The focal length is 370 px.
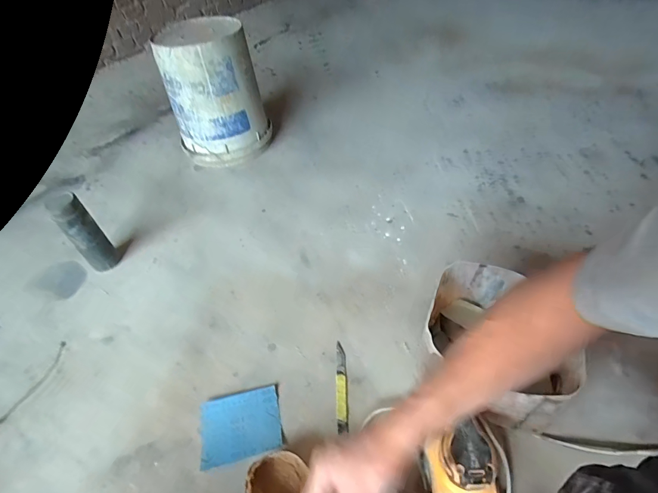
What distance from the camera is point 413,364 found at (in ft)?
2.298

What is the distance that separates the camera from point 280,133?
131.3 centimetres

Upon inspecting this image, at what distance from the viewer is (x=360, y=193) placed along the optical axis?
1.067 meters

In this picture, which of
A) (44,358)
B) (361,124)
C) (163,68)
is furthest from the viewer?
(361,124)

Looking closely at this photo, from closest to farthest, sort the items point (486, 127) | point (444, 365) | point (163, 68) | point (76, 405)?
point (444, 365), point (76, 405), point (163, 68), point (486, 127)

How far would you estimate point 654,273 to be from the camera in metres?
0.239

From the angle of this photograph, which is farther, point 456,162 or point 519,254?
point 456,162

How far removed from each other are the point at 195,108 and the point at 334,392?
34.39 inches

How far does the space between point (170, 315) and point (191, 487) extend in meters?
0.353

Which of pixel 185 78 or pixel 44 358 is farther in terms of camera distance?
pixel 185 78

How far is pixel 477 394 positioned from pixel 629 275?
0.533 feet

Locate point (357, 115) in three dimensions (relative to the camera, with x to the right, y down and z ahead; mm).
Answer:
(103, -477, 1357)

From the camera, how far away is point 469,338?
36.5 centimetres

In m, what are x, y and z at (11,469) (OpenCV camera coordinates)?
(-0.540, 0.380, 0.634)

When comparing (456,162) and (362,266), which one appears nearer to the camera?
(362,266)

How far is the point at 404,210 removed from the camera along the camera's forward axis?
3.248ft

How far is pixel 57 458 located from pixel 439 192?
3.308ft

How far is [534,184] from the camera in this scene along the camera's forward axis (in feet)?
3.288

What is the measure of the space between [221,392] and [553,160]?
3.533 ft

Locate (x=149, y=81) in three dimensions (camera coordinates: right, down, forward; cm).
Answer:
(-84.5, -77.8, 175.1)

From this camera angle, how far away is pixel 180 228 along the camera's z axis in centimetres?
101.7

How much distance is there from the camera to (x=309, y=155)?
4.110 feet

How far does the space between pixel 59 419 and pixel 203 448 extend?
0.290m
